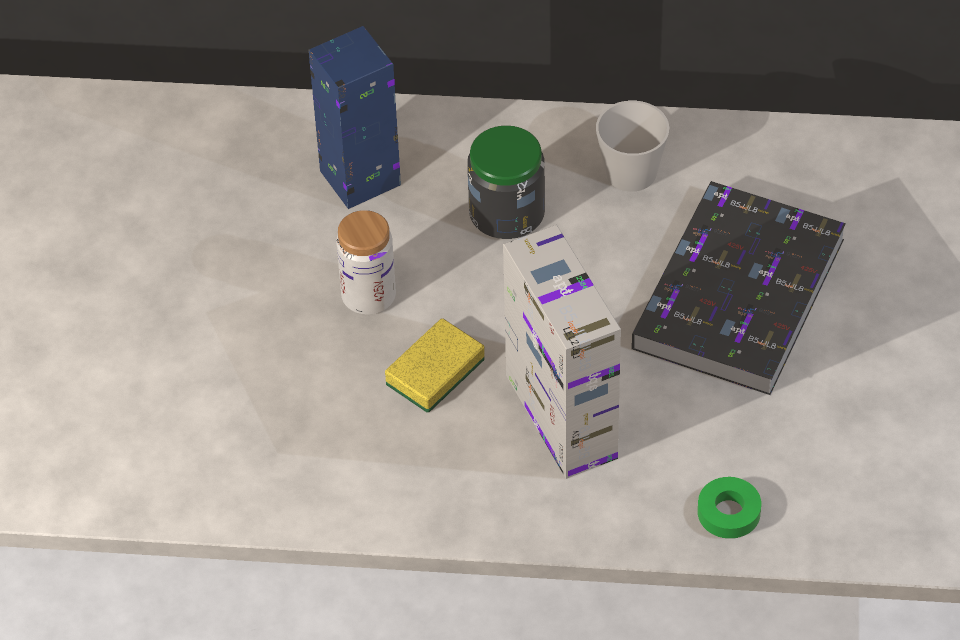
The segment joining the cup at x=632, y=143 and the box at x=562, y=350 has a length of 0.5 m.
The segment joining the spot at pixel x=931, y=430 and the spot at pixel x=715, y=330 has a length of 0.3 m.
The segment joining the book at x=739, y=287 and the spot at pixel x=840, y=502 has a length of 0.3 m.
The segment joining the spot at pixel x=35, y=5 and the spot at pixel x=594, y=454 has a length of 1.1 m.
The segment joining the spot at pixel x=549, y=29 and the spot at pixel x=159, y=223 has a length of 0.6 m.
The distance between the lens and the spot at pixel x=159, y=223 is 3.6 m.
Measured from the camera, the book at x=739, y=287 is 3.5 m away.
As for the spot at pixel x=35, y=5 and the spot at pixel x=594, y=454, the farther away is the spot at pixel x=35, y=5.
